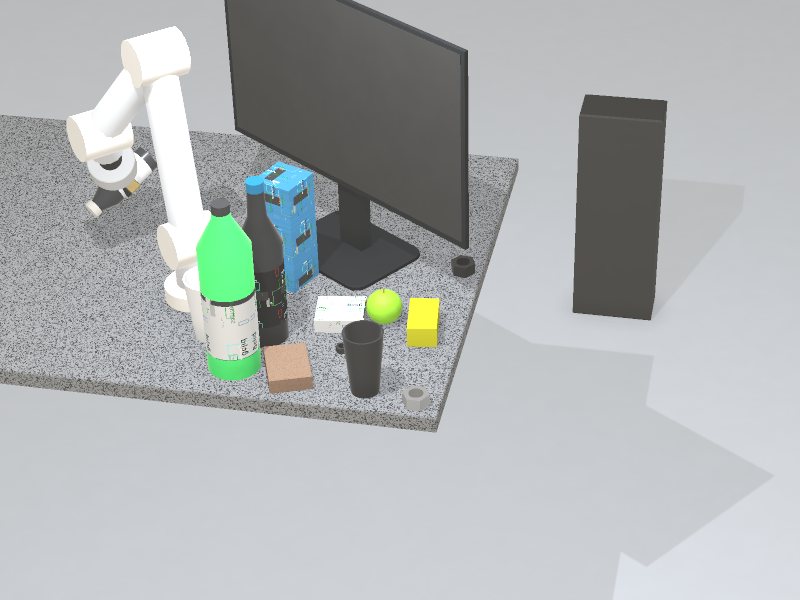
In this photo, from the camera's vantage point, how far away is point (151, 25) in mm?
6190

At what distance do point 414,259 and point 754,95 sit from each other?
2.641m

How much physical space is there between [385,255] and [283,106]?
0.319 meters

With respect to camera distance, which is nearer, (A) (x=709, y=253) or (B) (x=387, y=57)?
(B) (x=387, y=57)

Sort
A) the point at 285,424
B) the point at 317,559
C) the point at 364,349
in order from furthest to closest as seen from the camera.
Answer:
the point at 285,424 → the point at 317,559 → the point at 364,349

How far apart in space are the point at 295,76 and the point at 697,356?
1707mm

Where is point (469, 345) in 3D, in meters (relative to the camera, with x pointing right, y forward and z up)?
(0.172, 4.664, -0.113)

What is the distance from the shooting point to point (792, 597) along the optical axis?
3.900 meters

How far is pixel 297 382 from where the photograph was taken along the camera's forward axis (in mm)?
3023

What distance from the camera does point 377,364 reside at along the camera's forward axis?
2.978m

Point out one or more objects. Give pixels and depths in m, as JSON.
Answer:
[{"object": "nut", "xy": [416, 398], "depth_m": 2.974}, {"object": "box", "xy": [287, 368], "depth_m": 3.039}]

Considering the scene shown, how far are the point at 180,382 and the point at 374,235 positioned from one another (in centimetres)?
52.1

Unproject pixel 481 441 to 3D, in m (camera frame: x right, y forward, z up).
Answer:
(0.189, 4.350, -0.327)

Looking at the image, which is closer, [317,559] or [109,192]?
[109,192]

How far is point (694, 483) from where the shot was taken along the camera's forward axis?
4.208 metres

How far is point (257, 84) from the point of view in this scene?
10.997 ft

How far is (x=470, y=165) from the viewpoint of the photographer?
3.610m

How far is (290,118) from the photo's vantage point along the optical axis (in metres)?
3.321
